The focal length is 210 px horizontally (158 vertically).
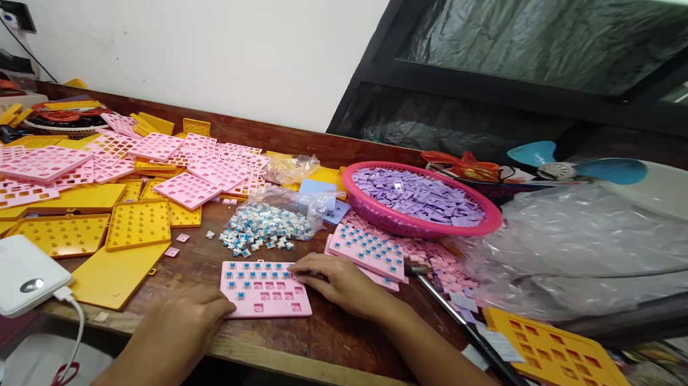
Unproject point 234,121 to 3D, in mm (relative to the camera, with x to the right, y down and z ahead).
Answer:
(-364, -332, 644)

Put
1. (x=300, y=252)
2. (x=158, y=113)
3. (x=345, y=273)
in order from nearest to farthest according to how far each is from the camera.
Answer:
(x=345, y=273)
(x=300, y=252)
(x=158, y=113)

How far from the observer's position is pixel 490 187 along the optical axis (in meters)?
0.786

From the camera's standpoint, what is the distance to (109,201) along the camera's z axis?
301mm

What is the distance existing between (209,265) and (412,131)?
3.022ft

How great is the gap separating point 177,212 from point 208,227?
0.091 meters

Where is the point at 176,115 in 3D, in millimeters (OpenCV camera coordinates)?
(-572, -367, 577)

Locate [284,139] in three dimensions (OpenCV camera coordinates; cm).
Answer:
(-20.0, -25.1, 72.2)

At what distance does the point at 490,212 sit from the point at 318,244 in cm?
40.8

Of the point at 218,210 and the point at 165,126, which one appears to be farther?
the point at 165,126

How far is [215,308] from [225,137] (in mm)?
700

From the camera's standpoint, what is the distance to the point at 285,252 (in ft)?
1.423

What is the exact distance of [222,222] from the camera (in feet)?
1.397

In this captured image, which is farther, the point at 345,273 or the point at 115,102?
the point at 115,102

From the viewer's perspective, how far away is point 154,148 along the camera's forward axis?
427 millimetres

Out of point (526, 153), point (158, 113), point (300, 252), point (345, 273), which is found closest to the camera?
point (345, 273)

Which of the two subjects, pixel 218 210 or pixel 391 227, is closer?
pixel 218 210

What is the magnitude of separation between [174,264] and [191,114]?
2.138 feet

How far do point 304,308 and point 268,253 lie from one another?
12.9cm

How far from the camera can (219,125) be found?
0.636m

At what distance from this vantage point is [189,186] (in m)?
0.432

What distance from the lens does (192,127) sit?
61.4 cm

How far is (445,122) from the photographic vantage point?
3.116 feet
